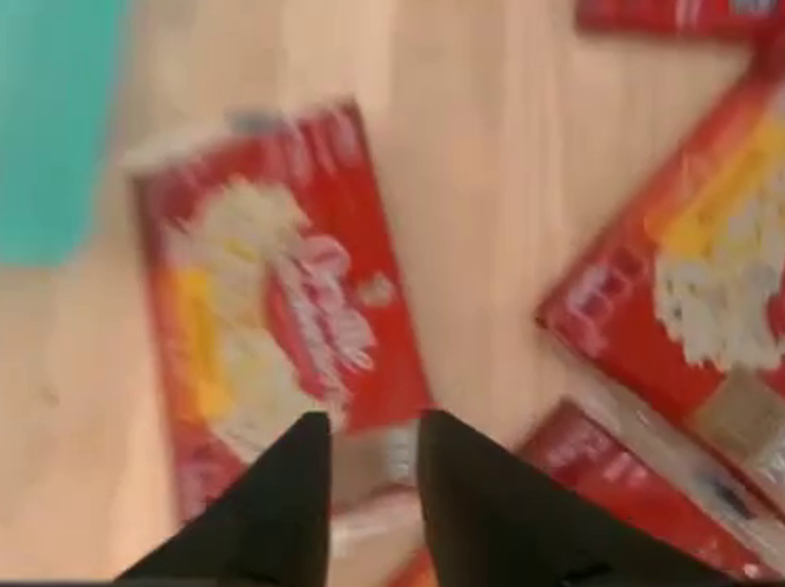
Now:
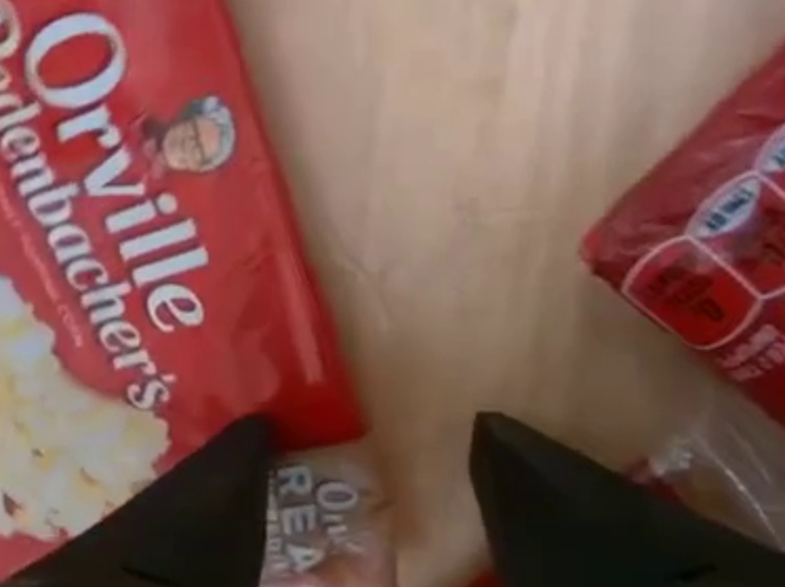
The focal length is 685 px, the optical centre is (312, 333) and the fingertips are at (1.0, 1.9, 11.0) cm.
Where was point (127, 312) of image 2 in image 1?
[334, 362]
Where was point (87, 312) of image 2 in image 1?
[314, 361]
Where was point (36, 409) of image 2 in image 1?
[282, 404]
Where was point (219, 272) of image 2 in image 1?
[381, 347]
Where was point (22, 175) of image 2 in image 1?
[292, 301]
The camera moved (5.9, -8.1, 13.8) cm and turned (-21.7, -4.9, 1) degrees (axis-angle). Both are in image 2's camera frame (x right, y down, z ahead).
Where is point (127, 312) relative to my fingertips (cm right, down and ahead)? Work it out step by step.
In image 1: (334, 362)
Lens distortion: small
Without the rotation = (334, 362) rotated by (21.7, 4.9, -1) degrees = (395, 92)
Shift in x = 395 - 127 = 268 px
Pixels from centre = 395 - 312 = 83 px
Depth = (focal length × move right - pixels from centre × move ahead) / shift = (685 × 5.9 - 83 × 13.8) / 268 = (4041.5 - 1145.4) / 268 = 2896.1 / 268 = 10.8 cm
Right of the camera = (x - centre x) × depth / focal length = (127 - 312) × 10.8 / 685 = -2.9 cm
Down from the camera = (y - centre y) × depth / focal length = (312 - 333) × 10.8 / 685 = -0.3 cm
From the fingertips = (right, down, depth) - fingertips = (-2.9, -0.3, 10.8) - (1.0, 1.9, 11.0) = (-3.9, -2.2, -0.2) cm
Would the fingertips close on that exact spot? no
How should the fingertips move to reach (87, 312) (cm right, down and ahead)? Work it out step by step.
In image 1: (314, 361)
Lens distortion: small
Without the rotation = (314, 361) rotated by (21.7, 4.9, -1) degrees = (373, 91)
Shift in x = 373 - 87 = 286 px
Pixels from centre = 373 - 312 = 61 px
Depth = (focal length × move right - pixels from centre × move ahead) / shift = (685 × 5.9 - 61 × 13.8) / 286 = (4041.5 - 841.8) / 286 = 3199.7 / 286 = 11.2 cm
Right of the camera = (x - centre x) × depth / focal length = (87 - 312) × 11.2 / 685 = -3.7 cm
Down from the camera = (y - centre y) × depth / focal length = (312 - 333) × 11.2 / 685 = -0.3 cm
From the fingertips = (right, down, depth) - fingertips = (-3.7, -0.3, 11.2) - (1.0, 1.9, 11.0) = (-4.7, -2.2, 0.2) cm
Would the fingertips close on that exact spot? no
